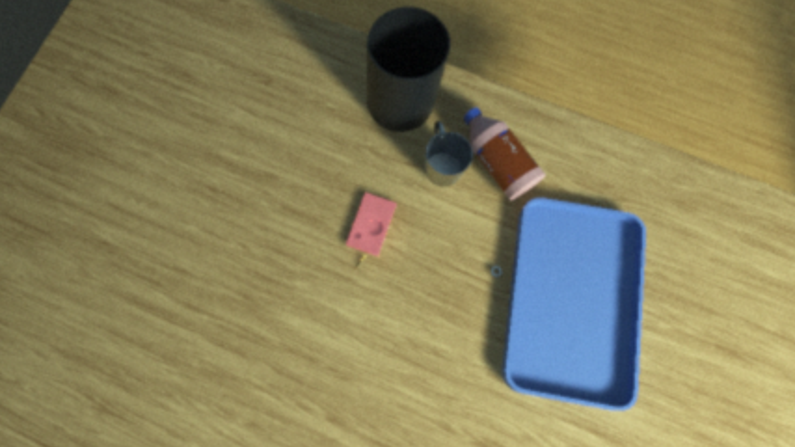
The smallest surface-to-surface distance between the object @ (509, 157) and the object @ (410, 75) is 0.055 m.
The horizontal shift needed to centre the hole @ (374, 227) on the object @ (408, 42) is 0.241 m.
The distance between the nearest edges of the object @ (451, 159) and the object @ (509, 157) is 0.018 m.
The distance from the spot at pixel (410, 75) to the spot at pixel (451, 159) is 0.174 m.
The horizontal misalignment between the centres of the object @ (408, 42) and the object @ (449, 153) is 0.149 m.
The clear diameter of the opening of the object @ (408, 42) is 0.118 m.
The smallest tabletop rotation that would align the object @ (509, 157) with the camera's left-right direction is 56°.
